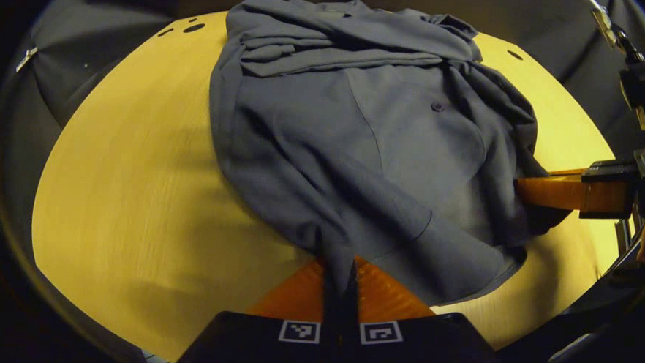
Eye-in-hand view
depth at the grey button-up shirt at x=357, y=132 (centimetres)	20.0
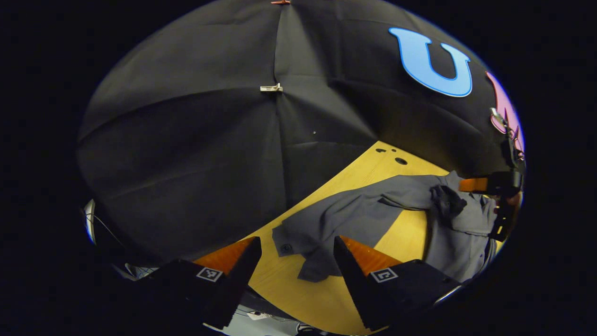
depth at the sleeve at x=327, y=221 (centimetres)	26.0
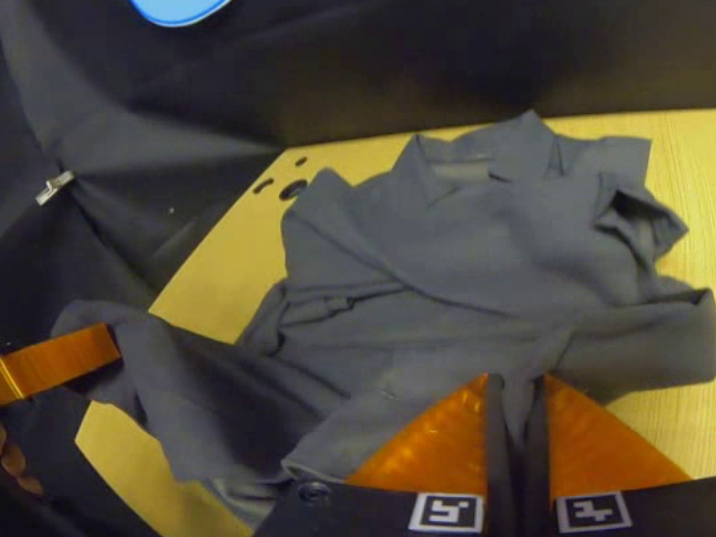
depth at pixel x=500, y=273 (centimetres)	34.0
